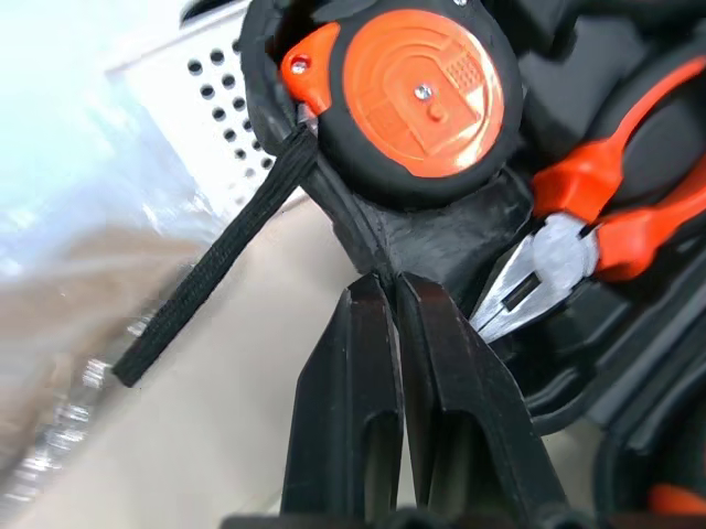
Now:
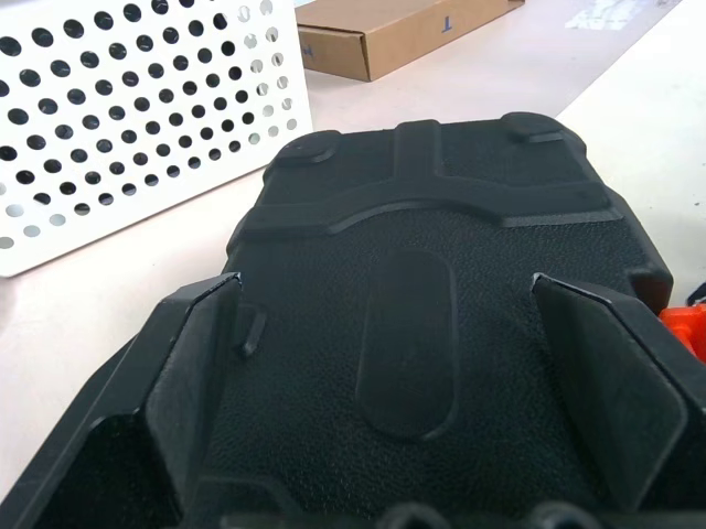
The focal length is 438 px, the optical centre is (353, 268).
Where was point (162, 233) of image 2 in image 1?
hidden
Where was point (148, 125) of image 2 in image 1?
hidden
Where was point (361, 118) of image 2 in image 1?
hidden
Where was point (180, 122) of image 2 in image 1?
hidden
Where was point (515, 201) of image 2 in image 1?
out of view
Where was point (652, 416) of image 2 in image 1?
on the gripper
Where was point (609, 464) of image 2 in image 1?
on the gripper
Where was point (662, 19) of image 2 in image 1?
out of view
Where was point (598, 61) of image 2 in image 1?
out of view
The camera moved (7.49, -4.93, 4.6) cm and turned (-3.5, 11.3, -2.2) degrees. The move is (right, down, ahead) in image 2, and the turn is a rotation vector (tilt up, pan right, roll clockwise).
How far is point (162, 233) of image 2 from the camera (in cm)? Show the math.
Same point in image 1: hidden, so can't triangulate
Depth ≈ 23.4 cm
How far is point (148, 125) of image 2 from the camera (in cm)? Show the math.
Same point in image 1: hidden, so can't triangulate
Depth ≈ 25.1 cm
